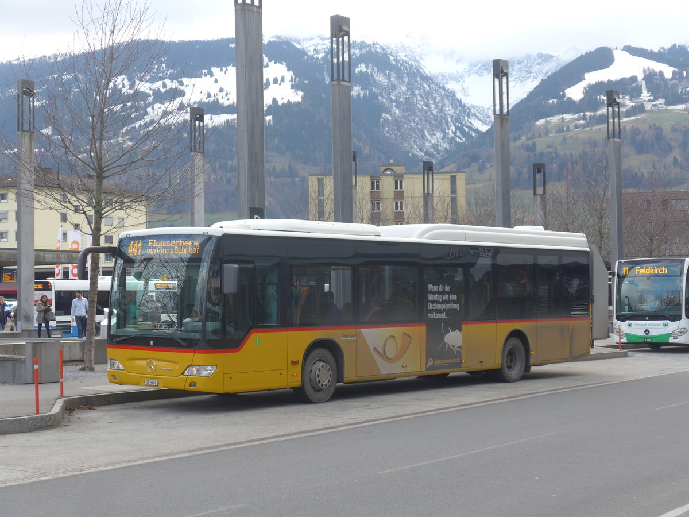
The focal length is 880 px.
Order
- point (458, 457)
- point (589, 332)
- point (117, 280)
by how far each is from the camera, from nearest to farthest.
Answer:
point (458, 457), point (117, 280), point (589, 332)

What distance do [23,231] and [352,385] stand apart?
13328 millimetres

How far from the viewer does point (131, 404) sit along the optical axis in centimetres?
1438

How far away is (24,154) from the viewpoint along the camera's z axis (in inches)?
931

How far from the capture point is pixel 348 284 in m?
15.0

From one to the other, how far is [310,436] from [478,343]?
7.27 meters

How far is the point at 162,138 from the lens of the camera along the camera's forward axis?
19.8m

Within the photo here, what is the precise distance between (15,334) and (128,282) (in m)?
15.3

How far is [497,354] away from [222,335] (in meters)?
7.02

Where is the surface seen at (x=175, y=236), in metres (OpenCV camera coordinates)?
(-2.60, -0.34, 13.52)

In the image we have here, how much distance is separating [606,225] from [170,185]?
39.3m

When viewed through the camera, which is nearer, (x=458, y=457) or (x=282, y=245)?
(x=458, y=457)

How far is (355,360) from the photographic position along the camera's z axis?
14953 millimetres

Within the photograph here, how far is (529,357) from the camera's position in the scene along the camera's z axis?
18.8 m

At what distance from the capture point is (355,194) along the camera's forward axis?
55.9 meters

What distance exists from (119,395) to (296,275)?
11.5 feet

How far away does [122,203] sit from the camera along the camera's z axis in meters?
18.8

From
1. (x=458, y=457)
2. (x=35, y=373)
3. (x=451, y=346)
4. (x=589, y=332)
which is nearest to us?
(x=458, y=457)

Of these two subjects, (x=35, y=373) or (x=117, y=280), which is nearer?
(x=35, y=373)

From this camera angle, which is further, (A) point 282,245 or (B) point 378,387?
(B) point 378,387

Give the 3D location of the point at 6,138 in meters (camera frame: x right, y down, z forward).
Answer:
(-7.69, -2.72, 19.97)

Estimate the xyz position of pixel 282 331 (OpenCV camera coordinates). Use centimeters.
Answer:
(-98, 114, 1377)

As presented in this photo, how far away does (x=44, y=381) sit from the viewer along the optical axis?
54.1 ft
